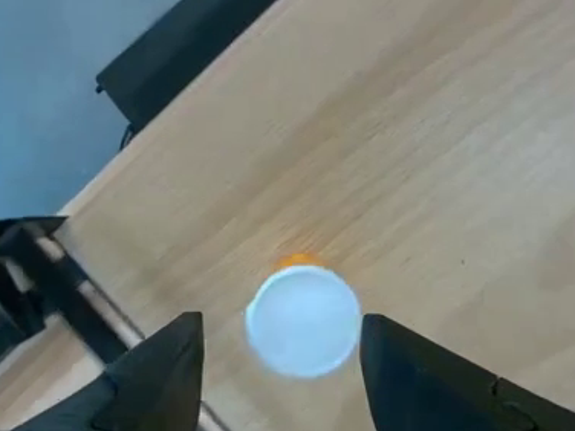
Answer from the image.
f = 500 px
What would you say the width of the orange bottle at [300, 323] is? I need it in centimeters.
2.7 cm.
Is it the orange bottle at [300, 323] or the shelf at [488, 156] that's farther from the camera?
The shelf.
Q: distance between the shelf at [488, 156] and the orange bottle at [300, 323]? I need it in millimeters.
98 mm.
